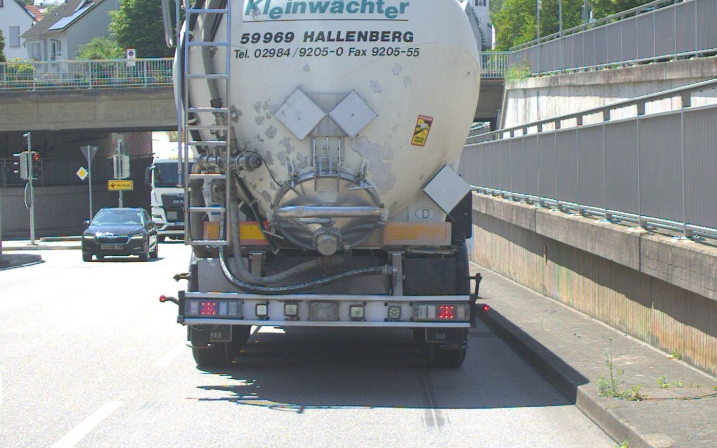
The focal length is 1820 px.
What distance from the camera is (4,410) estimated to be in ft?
43.8

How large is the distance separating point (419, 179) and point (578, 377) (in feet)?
6.82

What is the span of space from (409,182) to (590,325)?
6474mm

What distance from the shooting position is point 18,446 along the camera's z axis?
11297mm

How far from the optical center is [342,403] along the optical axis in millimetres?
13969

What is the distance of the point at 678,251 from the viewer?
51.3ft

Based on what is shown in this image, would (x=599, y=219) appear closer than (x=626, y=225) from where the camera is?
No

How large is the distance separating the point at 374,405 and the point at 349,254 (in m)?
1.20

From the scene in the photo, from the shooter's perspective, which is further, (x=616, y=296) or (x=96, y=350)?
(x=616, y=296)

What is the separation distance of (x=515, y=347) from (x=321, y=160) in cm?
590

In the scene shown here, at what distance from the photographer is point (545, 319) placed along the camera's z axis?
70.4 ft

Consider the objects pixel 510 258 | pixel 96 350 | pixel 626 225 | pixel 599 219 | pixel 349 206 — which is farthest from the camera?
pixel 510 258

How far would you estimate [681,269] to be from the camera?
15.6 meters

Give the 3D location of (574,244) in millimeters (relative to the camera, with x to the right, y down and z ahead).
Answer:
(2910, 270, 24575)

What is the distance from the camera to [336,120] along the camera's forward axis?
46.0 ft

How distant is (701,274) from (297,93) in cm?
353

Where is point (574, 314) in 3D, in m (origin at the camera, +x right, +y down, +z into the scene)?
(2.63, 1.10, 22.15)

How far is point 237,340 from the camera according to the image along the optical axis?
52.9 feet

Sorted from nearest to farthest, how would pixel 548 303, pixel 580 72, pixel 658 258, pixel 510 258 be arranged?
pixel 658 258
pixel 548 303
pixel 510 258
pixel 580 72

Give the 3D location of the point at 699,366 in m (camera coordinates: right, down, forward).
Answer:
(2.84, 1.18, 15.15)

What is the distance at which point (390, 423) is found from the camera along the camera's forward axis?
12.6 m

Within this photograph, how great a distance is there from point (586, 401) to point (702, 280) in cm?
153

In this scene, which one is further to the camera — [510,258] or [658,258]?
[510,258]
